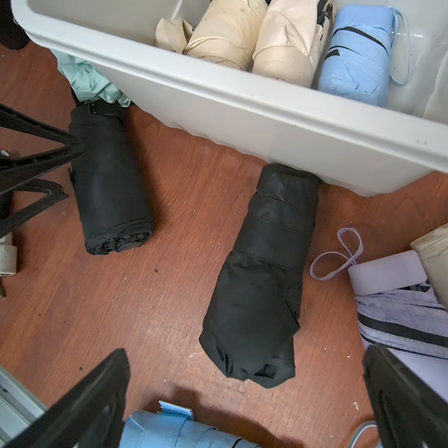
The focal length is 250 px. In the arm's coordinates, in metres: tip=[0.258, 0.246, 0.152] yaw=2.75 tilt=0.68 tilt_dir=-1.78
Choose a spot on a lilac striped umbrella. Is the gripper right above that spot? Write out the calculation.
Lilac striped umbrella: at (409, 322)
Going straight down, the gripper lands at: (269, 329)
Gap right in the image ≈ 0.099 m
Gap up in the image ≈ 0.001 m
Image right, in the arm's axes = (cos(yaw), sin(yaw)) = (cos(2.75), sin(2.75)) = (-0.924, 0.382)
Image up, in the arm's axes = (-sin(yaw), cos(yaw)) = (-0.382, -0.924)
Move = gap right · image right + gap up · image up = 0.099 · (-0.924, 0.382) + 0.001 · (-0.382, -0.924) = (-0.092, 0.037) m
New position = tip + move = (0.258, 0.246) + (-0.092, 0.037) = (0.166, 0.283) m
Length of the move = √((-0.092)² + 0.037²) = 0.099 m
Lined up (within 0.02 m)? 0.099 ≥ 0.02, so no
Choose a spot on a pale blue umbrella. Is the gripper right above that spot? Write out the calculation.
Pale blue umbrella: at (357, 55)
Going straight down, the gripper lands at: (269, 329)
Gap right in the image ≈ 0.076 m
Gap up in the image ≈ 0.211 m
Image right, in the arm's axes = (cos(yaw), sin(yaw)) = (cos(2.75), sin(2.75)) = (-0.924, 0.382)
Image up, in the arm's axes = (-sin(yaw), cos(yaw)) = (-0.382, -0.924)
Move = gap right · image right + gap up · image up = 0.076 · (-0.924, 0.382) + 0.211 · (-0.382, -0.924) = (-0.151, -0.166) m
New position = tip + move = (0.258, 0.246) + (-0.151, -0.166) = (0.107, 0.080) m
Length of the move = √((-0.151)² + (-0.166)²) = 0.224 m
Lined up (within 0.02 m)? 0.224 ≥ 0.02, so no
